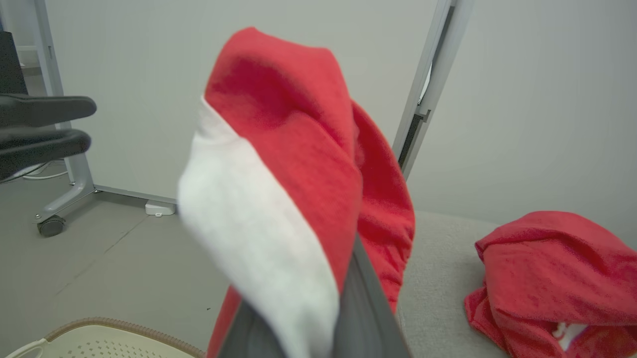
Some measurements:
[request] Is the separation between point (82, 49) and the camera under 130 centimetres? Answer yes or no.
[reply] Yes
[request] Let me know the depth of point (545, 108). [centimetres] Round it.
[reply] 60 centimetres
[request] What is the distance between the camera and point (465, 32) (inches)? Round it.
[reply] 21 inches
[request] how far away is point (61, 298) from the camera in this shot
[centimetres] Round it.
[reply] 54 centimetres
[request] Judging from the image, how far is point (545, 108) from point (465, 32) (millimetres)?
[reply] 296 millimetres
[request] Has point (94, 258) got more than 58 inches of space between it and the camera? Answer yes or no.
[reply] No
